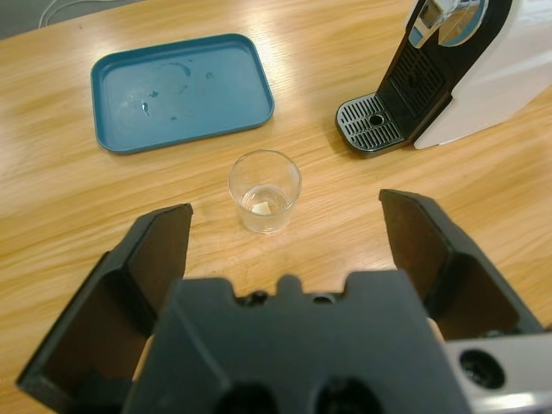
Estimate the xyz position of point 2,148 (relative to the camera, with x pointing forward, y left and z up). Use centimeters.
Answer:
(32.7, 37.3, 10.0)

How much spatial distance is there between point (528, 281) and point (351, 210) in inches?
9.46

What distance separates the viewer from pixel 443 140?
0.358 meters

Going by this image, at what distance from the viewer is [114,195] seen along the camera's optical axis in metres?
0.320

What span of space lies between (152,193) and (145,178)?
0.023m

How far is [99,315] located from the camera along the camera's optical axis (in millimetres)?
68

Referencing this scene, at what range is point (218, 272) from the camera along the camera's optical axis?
0.988 feet

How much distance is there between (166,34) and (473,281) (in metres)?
0.508

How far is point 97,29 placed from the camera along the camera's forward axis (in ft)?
1.287

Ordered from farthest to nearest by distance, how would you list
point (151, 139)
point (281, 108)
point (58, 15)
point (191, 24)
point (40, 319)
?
1. point (58, 15)
2. point (191, 24)
3. point (281, 108)
4. point (151, 139)
5. point (40, 319)

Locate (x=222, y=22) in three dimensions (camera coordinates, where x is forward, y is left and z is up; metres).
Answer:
(0.412, 0.095, 0.325)

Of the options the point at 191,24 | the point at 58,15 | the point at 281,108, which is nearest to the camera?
the point at 281,108

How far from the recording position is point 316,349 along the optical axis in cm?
4.5

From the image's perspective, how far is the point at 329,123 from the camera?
0.370 meters

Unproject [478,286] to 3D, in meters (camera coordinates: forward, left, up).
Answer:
(0.069, -0.053, -0.017)

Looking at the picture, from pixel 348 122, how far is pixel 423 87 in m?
0.094

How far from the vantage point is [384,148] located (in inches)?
13.42

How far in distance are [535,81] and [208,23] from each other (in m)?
0.460

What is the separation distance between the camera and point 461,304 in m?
0.075

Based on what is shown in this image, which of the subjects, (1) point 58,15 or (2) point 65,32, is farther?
(1) point 58,15

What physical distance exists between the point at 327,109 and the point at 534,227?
328 millimetres

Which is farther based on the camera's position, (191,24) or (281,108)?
(191,24)
